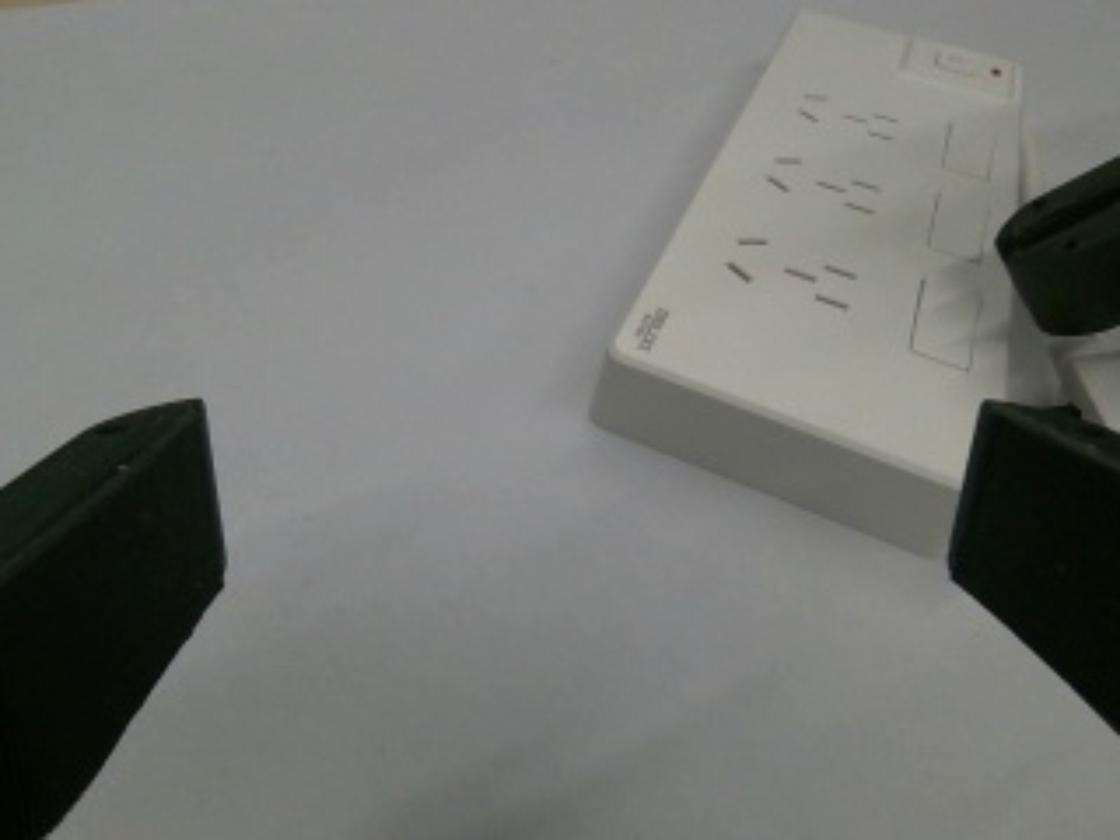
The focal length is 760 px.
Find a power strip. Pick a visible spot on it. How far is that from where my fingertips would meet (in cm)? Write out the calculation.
Where the fingertips would meet: pixel (600, 470), depth ≈ 11.4 cm
Power strip: pixel (806, 365), depth ≈ 17.0 cm
Ahead = object depth - fingertip depth = 17.0 - 11.4 = 5.6 cm
Right of the fingertips ≈ 5.1 cm
Down from the fingertips ≈ -2.0 cm
Straight-line distance = sqrt(ahead^2 + right^2 + down^2) = sqrt(5.6^2 + 5.1^2 + (-2.0)^2) = 7.8 cm
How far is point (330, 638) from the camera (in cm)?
14.7
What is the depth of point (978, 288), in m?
0.192
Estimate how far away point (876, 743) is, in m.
0.142
